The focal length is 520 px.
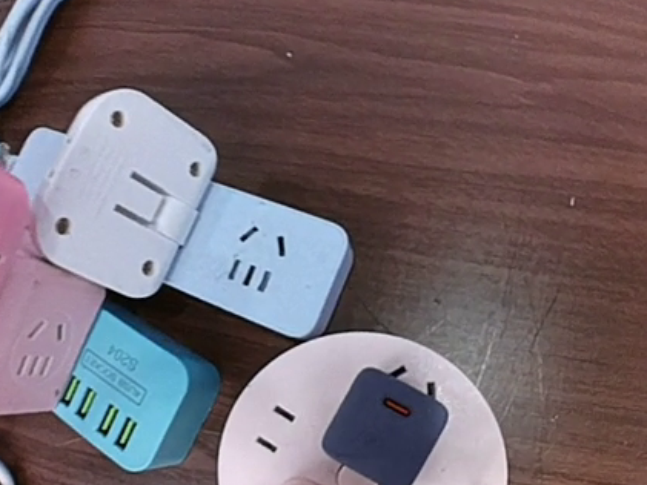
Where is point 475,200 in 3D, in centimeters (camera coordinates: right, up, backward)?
(6.3, 1.8, -21.0)

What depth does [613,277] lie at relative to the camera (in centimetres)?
19.0

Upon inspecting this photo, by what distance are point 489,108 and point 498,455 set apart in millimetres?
147

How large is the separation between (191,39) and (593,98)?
0.206 metres

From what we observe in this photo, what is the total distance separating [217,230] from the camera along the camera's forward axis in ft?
0.643

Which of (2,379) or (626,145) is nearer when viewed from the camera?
(2,379)

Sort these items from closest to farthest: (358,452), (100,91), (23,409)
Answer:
(358,452), (23,409), (100,91)

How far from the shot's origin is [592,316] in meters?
0.188

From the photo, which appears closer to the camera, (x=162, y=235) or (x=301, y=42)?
(x=162, y=235)

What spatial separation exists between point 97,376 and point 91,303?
2.9cm

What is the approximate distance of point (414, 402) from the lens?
0.133 m

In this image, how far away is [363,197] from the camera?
0.219 metres

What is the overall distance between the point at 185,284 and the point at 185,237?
1.8 cm

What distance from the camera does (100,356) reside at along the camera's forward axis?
18.8cm

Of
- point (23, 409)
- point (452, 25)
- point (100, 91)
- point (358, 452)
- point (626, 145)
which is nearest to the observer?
point (358, 452)

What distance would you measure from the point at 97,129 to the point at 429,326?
5.59 inches

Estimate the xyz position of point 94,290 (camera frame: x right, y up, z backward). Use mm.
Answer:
(-87, -17, -184)

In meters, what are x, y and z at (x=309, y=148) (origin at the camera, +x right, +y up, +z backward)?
(-0.006, 0.042, -0.230)

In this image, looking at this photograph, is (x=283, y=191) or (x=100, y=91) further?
(x=100, y=91)

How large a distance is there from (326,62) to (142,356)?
0.515 ft

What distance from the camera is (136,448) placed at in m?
0.175

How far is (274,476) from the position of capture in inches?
6.54

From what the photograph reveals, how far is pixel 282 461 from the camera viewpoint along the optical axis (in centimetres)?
16.7
